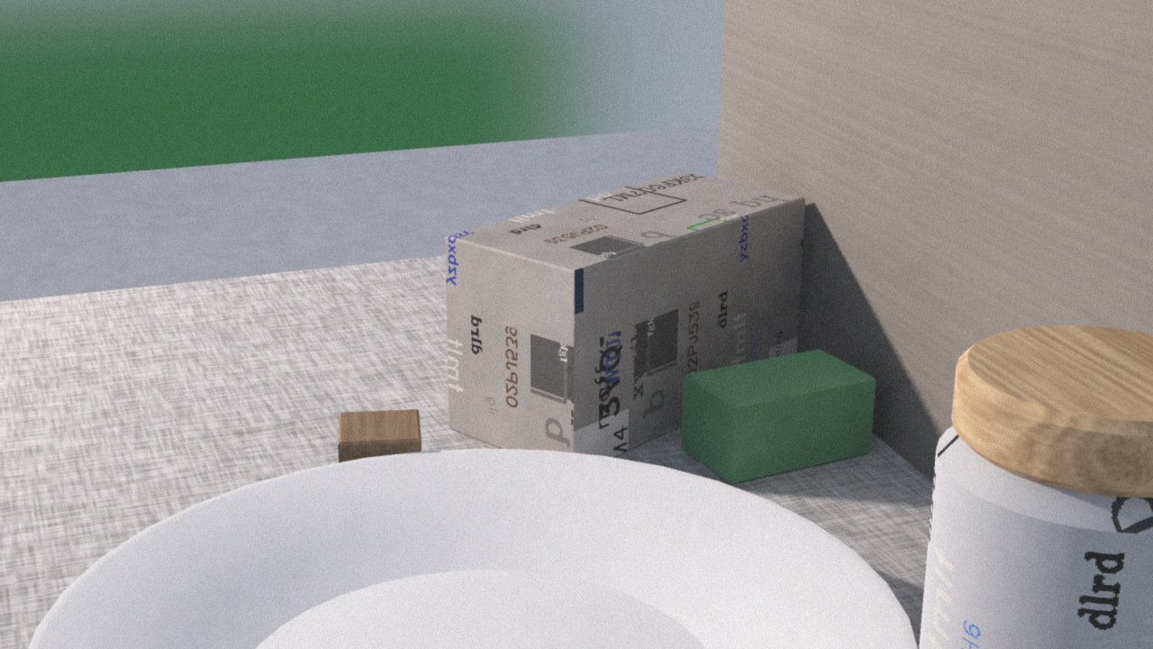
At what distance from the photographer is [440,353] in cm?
67.3

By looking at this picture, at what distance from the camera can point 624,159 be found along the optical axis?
4.961m

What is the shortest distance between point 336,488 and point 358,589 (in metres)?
0.042

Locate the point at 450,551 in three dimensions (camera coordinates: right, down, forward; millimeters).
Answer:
(-38, 69, 489)

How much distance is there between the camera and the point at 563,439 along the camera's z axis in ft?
1.822

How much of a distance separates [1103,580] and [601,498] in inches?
8.96

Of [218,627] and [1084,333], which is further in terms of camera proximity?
[218,627]

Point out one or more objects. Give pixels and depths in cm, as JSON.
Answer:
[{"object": "box", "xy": [616, 310], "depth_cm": 55.4}]

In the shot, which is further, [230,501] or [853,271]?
[853,271]

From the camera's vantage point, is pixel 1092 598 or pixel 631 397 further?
pixel 631 397

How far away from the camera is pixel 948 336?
53.5cm

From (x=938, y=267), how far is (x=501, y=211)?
3.867m

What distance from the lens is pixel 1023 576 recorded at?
30.0 centimetres

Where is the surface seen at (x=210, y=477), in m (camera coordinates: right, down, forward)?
(-0.127, 0.053, 0.555)

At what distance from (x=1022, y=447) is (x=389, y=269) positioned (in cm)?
52.0

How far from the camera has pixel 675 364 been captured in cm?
58.7

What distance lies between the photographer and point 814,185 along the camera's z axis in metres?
0.625

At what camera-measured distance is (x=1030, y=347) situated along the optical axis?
0.324 meters
